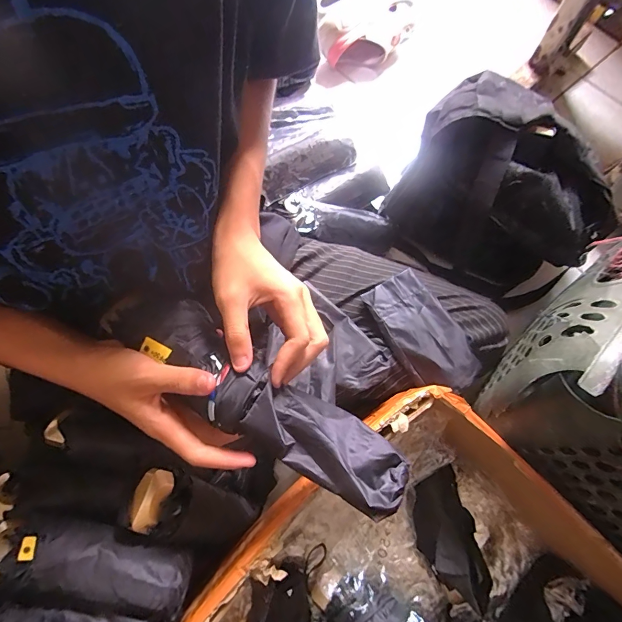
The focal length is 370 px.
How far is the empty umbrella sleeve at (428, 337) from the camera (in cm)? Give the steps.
Edge pixels: (387, 279), (460, 390)
Actual size ≈ 16.6 cm
Size in pixels = √((460 - 387)² + (390 - 279)²) = 133 px
Depth = focal length · actual size / size in pixels = 370 · 16.6 / 133 = 46.2 cm
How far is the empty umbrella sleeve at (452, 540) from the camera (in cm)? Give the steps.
Edge pixels: (437, 469), (481, 615)
Actual size ≈ 19.0 cm
Size in pixels = √((481 - 437)² + (615 - 469)²) = 152 px
Depth = focal length · actual size / size in pixels = 370 · 19.0 / 152 = 46.2 cm
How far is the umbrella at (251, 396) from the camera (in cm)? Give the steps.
Edge pixels: (118, 302), (399, 505)
Actual size ≈ 29.6 cm
Size in pixels = √((399 - 118)² + (505 - 302)²) = 347 px
Depth = focal length · actual size / size in pixels = 370 · 29.6 / 347 = 31.6 cm
